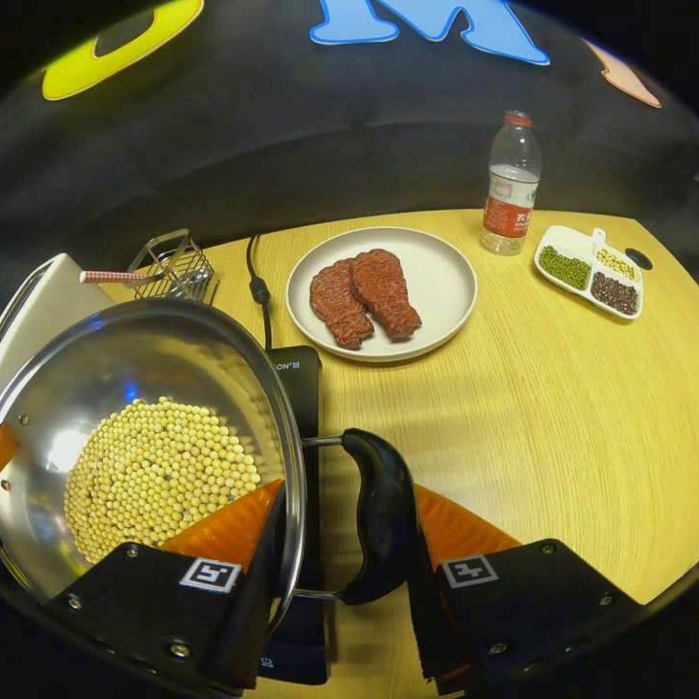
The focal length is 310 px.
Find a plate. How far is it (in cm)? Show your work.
Position in the image: (442, 282)
Edge pixels: (286, 294), (476, 294)
Apparent size = 476 - 286 = 190 px
Actual size ≈ 20.8 cm
Distance from the camera = focal length * actual size / apparent size = 310 * 20.8 / 190 = 33.9 cm
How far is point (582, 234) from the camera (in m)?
0.326
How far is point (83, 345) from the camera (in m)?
0.181
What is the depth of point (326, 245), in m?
0.370
